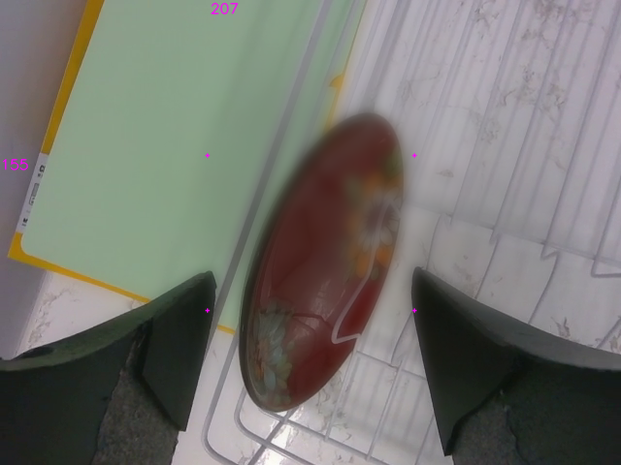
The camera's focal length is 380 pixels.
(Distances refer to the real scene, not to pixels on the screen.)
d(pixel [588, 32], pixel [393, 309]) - 242 millimeters
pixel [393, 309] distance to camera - 275 millimeters
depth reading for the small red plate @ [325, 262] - 205 millimeters
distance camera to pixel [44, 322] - 331 millimeters
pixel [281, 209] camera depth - 140 millimeters
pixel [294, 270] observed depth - 176 millimeters
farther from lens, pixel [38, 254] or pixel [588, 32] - pixel [38, 254]
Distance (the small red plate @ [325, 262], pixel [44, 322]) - 281 millimeters
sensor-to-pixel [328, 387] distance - 279 millimeters
